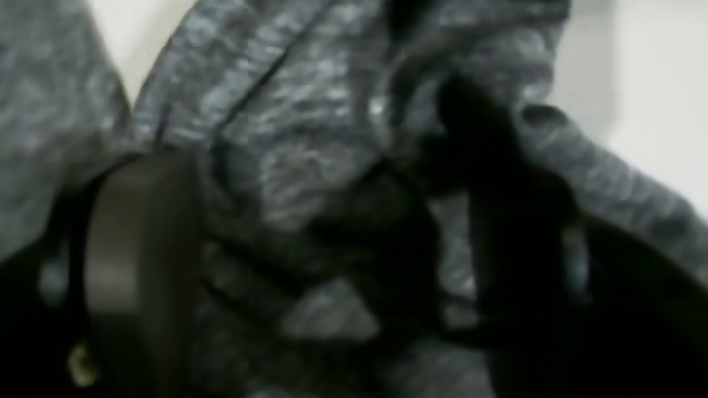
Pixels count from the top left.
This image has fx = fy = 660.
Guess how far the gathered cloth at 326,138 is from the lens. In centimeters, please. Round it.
~11 centimeters

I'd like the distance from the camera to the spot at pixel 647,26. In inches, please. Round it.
~5 inches

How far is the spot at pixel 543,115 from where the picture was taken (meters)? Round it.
~0.10 meters

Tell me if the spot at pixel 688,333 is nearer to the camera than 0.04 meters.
no

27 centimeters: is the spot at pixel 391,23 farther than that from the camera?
no

